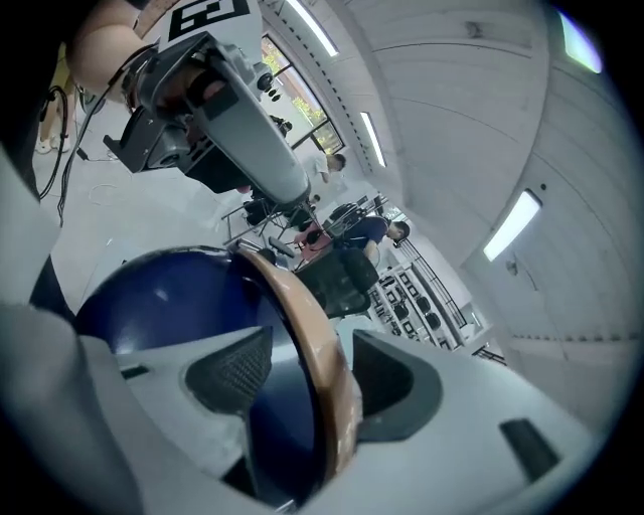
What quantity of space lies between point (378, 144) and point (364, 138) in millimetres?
1202

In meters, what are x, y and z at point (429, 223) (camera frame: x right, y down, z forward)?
(2.551, -0.726, 2.877)

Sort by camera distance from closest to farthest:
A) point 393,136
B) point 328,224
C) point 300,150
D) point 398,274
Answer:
point 328,224 → point 393,136 → point 398,274 → point 300,150

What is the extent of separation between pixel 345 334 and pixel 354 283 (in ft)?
4.78

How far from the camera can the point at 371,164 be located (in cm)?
375.9

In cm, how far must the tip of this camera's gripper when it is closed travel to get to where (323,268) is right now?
104.4

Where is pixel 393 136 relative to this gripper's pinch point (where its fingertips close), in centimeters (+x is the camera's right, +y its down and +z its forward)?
(129.6, -200.3, 181.3)

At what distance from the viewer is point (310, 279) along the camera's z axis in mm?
1156

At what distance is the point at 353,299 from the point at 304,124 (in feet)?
13.58

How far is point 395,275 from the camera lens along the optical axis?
2.73 meters

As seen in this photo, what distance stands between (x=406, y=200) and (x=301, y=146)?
9.880ft

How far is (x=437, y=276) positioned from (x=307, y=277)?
742.0 cm

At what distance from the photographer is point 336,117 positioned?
289.3 cm

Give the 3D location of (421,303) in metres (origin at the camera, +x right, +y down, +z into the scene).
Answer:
(1.863, 0.821, 2.277)

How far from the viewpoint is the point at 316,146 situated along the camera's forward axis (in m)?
3.56

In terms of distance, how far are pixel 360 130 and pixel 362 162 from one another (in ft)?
3.73

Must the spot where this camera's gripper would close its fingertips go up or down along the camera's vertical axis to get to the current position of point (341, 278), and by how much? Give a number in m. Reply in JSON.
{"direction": "down", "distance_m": 0.100}

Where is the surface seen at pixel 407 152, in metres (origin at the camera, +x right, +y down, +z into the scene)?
(1.584, -1.782, 2.066)

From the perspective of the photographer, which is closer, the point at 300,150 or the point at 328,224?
the point at 328,224

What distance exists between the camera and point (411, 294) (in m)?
2.42

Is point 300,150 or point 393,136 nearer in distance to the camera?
point 393,136

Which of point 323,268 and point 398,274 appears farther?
point 398,274

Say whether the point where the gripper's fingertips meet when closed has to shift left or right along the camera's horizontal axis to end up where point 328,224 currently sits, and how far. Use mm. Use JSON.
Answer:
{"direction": "right", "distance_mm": 161}

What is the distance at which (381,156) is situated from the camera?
7.938ft

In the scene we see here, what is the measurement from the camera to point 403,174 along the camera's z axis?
2.57m

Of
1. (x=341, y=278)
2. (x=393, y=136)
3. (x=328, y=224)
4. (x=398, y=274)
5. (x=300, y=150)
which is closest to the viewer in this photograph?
(x=341, y=278)

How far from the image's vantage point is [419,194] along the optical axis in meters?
2.58
